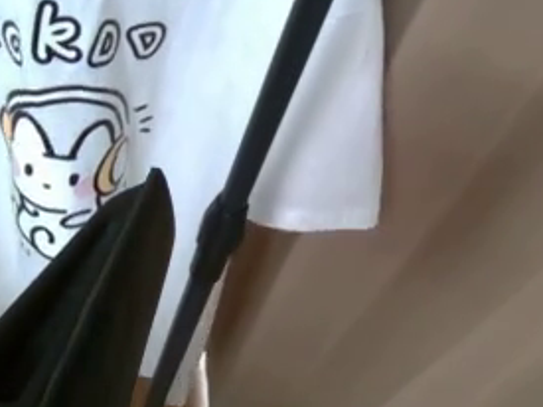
Check whether the distance from the camera to the spot at pixel (196,166) exceeds 50 inches. Return JSON.
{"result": false}
Check whether the distance from the camera to the spot at pixel (170,125) exceeds 11 inches. Return JSON.
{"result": true}
Check whether the distance from the camera to the spot at pixel (237,390) exceeds 30 inches. Return JSON.
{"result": true}
Check whether the distance from the camera to the spot at pixel (198,22) exceeds 32 inches. Return JSON.
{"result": false}
Check whether the distance from the camera to the spot at pixel (504,289) exceeds 43 inches. Return JSON.
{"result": false}
Check whether the distance from the camera to the spot at pixel (62,147) exceeds 40 inches. Return JSON.
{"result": false}
